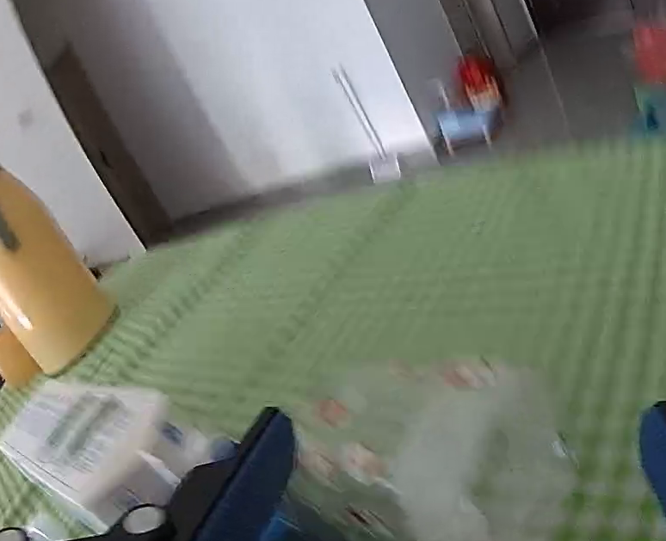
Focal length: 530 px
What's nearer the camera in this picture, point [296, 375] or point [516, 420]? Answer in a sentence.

That's point [516, 420].

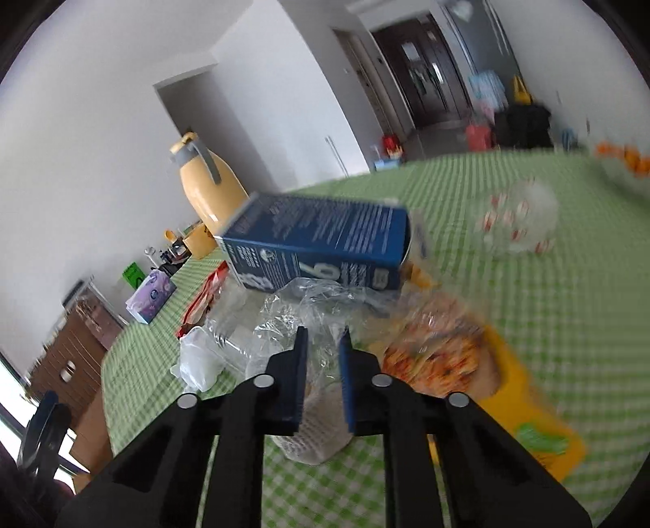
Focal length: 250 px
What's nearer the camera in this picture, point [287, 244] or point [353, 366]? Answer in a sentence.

That's point [353, 366].

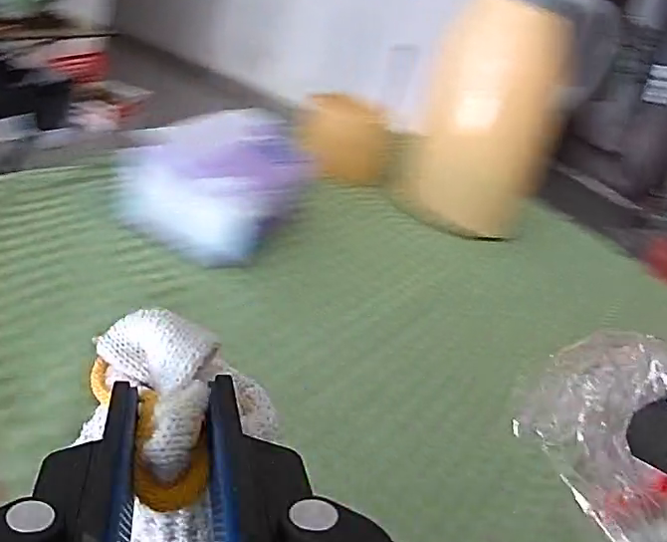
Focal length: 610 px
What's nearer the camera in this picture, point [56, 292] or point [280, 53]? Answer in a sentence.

That's point [56, 292].

